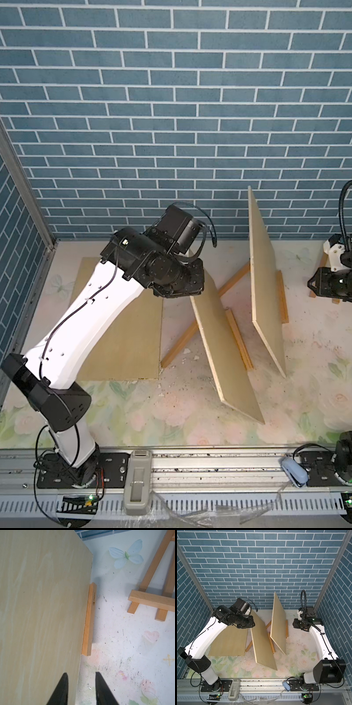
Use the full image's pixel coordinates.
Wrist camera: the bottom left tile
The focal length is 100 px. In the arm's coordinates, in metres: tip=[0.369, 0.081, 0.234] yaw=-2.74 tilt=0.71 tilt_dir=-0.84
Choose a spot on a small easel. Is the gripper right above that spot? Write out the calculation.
Small easel: at (170, 602)
Spot straight below the gripper: (99, 653)
Error right in the image ≈ 0.178 m
Error up in the image ≈ 0.121 m
Image right, in the arm's axes = (cos(yaw), sin(yaw)) = (cos(-2.74), sin(-2.74)) = (-0.920, -0.391)
Image up, in the arm's axes = (-sin(yaw), cos(yaw)) = (0.391, -0.920)
Move = error right × image right + error up × image up = 0.178 × (-0.920, -0.391) + 0.121 × (0.391, -0.920) = (-0.116, -0.181) m
Goal = tip + move = (0.369, 0.081) + (-0.116, -0.181) = (0.253, -0.100) m
Distance to move = √((-0.116)² + (-0.181)²) = 0.215 m
Lined up (within 0.02 m)? 0.215 ≥ 0.02, so no
